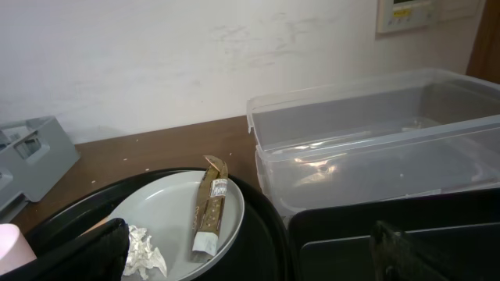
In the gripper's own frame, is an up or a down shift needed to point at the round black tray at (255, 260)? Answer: down
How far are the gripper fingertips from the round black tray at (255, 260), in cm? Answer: roughly 20.5cm
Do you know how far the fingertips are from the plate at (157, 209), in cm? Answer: roughly 30.9cm
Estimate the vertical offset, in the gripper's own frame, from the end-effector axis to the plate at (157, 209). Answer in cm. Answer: down: 17.3cm
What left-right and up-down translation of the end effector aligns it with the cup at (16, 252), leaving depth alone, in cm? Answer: left: 21.5cm, down: 12.2cm
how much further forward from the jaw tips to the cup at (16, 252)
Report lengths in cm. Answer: roughly 9.6cm
